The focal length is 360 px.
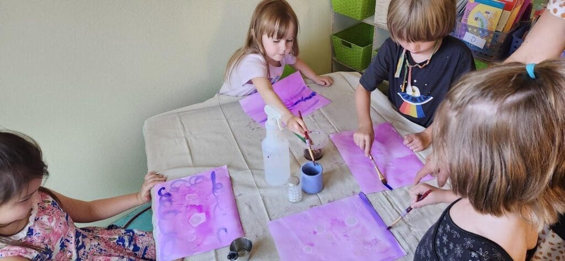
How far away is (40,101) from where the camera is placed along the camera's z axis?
1253mm

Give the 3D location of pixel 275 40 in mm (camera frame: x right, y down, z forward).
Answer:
(-28, -335, 1333)

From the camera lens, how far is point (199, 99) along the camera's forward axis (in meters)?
1.61

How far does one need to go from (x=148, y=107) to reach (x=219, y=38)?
1.35ft

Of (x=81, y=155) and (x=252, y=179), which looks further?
(x=81, y=155)

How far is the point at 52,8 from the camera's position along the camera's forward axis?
1.15m

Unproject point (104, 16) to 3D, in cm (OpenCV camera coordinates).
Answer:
(-62, -39, 124)

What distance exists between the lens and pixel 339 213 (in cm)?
90

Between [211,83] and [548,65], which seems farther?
[211,83]

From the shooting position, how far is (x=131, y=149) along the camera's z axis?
1.52m

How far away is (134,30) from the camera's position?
4.30 ft

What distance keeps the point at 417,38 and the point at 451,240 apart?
603mm

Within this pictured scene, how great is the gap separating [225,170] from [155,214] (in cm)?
23

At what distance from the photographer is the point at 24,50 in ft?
3.81

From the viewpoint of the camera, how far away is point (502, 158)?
504mm

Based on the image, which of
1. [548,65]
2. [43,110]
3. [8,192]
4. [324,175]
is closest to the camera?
[548,65]

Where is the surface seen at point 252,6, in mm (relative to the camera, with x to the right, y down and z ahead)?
(-128, -528, 1522)

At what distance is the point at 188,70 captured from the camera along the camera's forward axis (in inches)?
59.4

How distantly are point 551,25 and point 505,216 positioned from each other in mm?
621

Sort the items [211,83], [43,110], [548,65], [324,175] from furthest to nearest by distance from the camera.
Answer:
1. [211,83]
2. [43,110]
3. [324,175]
4. [548,65]

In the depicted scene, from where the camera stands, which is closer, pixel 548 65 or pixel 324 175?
pixel 548 65

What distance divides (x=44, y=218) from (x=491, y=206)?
96cm

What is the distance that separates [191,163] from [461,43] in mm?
933
